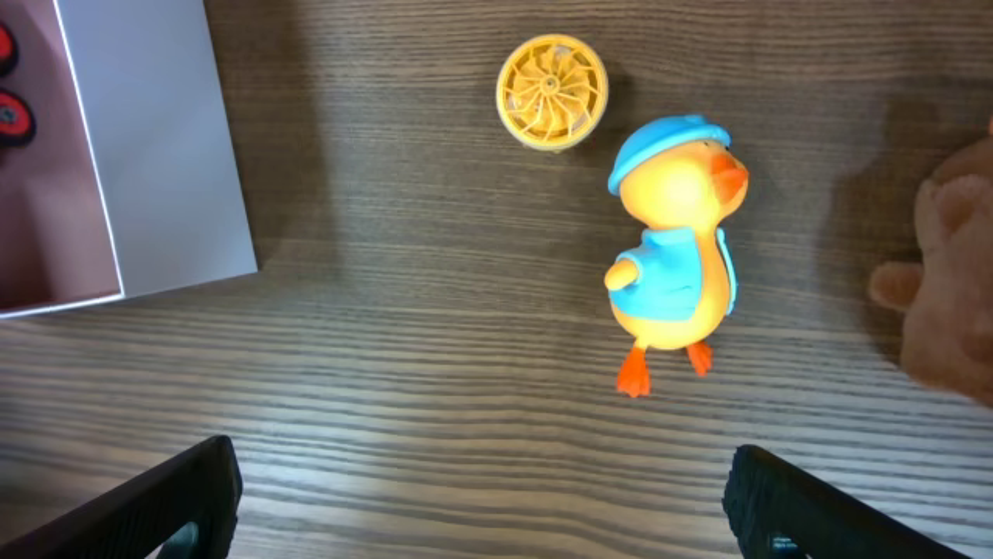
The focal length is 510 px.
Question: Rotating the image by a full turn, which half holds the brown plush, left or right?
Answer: Right.

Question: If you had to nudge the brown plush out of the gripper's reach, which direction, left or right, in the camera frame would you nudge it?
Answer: Right.

